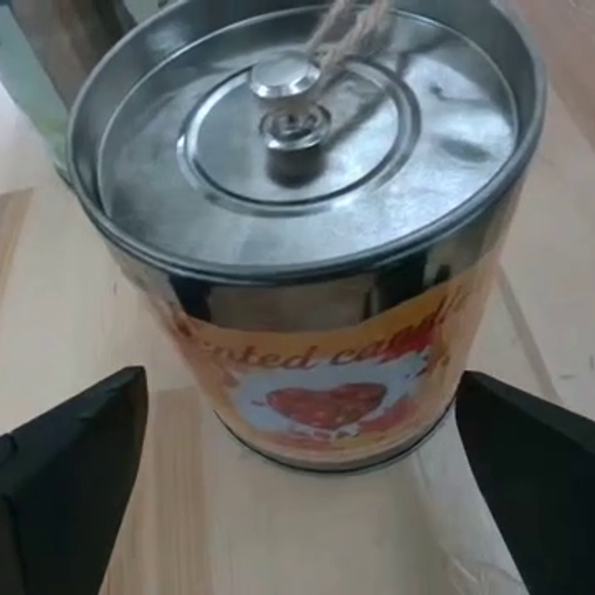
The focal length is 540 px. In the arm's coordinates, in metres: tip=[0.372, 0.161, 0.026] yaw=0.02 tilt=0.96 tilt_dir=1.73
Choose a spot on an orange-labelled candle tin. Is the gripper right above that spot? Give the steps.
Orange-labelled candle tin: at (306, 215)
Where the gripper would land: (309, 394)
Error right in the picture ≈ 0.006 m
Error up in the picture ≈ 0.002 m
Picture right, in the arm's axes = (cos(yaw), sin(yaw)) = (cos(0.02), sin(0.02)) = (1.000, 0.020)
Picture up, in the arm's axes = (-sin(yaw), cos(yaw)) = (-0.020, 1.000)
Move = error right × picture right + error up × picture up = 0.006 × (1.000, 0.020) + 0.002 × (-0.020, 1.000) = (0.006, 0.002) m
Target = tip + move = (0.372, 0.161) + (0.006, 0.002) = (0.378, 0.163) m
Length of the move = √(0.006² + 0.002²) = 0.006 m
Lined up (within 0.02 m)? 0.006 < 0.02, so yes
